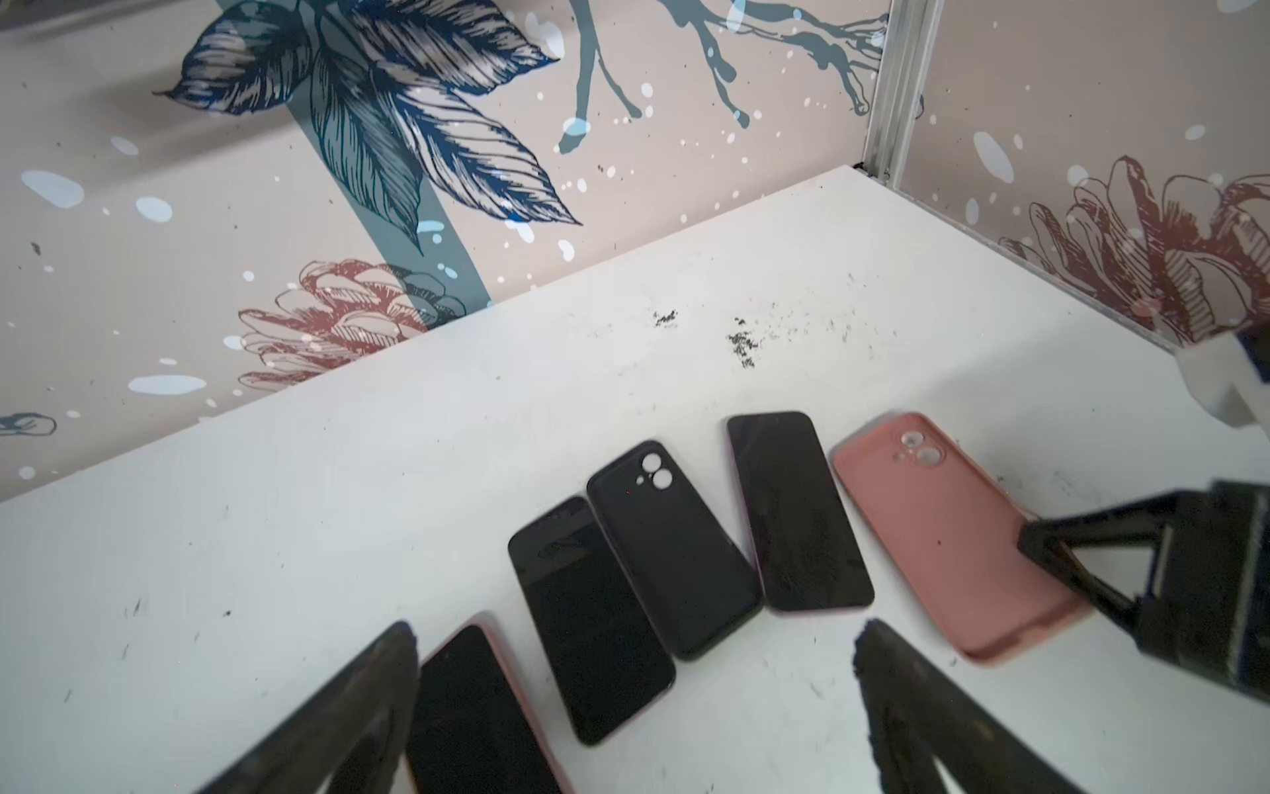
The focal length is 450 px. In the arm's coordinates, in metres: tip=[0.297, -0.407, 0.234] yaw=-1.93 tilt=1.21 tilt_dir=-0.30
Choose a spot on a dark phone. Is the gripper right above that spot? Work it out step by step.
Dark phone: pixel (610, 663)
Going straight down, the gripper lands at: (688, 758)
Gap right in the picture ≈ -0.045 m
Gap up in the picture ≈ 0.047 m
Picture right, in the arm's axes = (cos(yaw), sin(yaw)) = (cos(-1.93), sin(-1.93)) = (-0.352, -0.936)
Picture up, in the arm's axes = (-sin(yaw), cos(yaw)) = (0.936, -0.352)
Move = gap right × picture right + gap up × picture up = -0.045 × (-0.352, -0.936) + 0.047 × (0.936, -0.352) = (0.060, 0.026) m
New position = tip + move = (0.297, -0.407) + (0.060, 0.026) = (0.357, -0.381) m
Distance to move = √(0.060² + 0.026²) = 0.065 m
Lined up (within 0.02 m)? 0.065 ≥ 0.02, so no
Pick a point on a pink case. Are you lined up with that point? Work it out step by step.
Pink case: pixel (946, 522)
Going straight down, the gripper lands at: (688, 758)
Gap right in the picture ≈ 0.176 m
Gap up in the picture ≈ 0.106 m
Picture right, in the arm's axes = (cos(yaw), sin(yaw)) = (cos(-1.93), sin(-1.93)) = (-0.352, -0.936)
Picture up, in the arm's axes = (-sin(yaw), cos(yaw)) = (0.936, -0.352)
Move = gap right × picture right + gap up × picture up = 0.176 × (-0.352, -0.936) + 0.106 × (0.936, -0.352) = (0.037, -0.202) m
New position = tip + move = (0.297, -0.407) + (0.037, -0.202) = (0.334, -0.609) m
Distance to move = √(0.037² + (-0.202)²) = 0.205 m
Lined up (within 0.02 m)? 0.205 ≥ 0.02, so no
